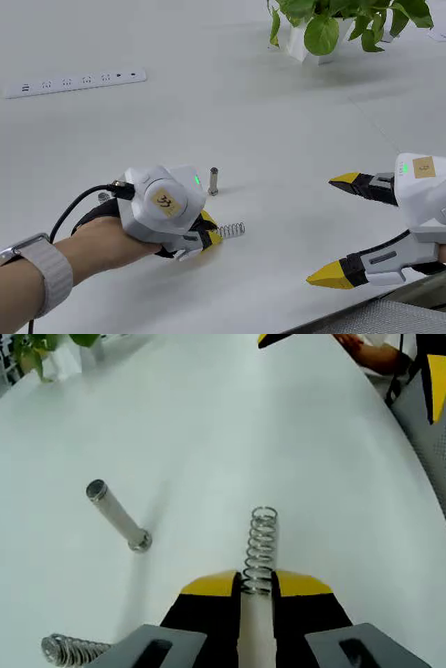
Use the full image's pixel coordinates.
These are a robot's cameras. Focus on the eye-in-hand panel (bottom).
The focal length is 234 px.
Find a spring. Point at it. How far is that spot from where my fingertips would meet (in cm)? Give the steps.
Where the fingertips would meet: pixel (256, 580), depth ≈ 11.6 cm
Spring: pixel (263, 538), depth ≈ 13.9 cm
Ahead = object depth − fingertip depth = 13.9 − 11.6 = 2.3 cm
Right of the fingertips ≈ 0.5 cm
Down from the fingertips ≈ -1.8 cm
Distance = √(ahead² + right² + down²) = √(2.3² + 0.5² + (-1.8)²) = 3.0 cm
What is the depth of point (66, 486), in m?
0.176
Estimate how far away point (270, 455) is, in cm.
19.1
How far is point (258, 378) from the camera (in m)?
0.287
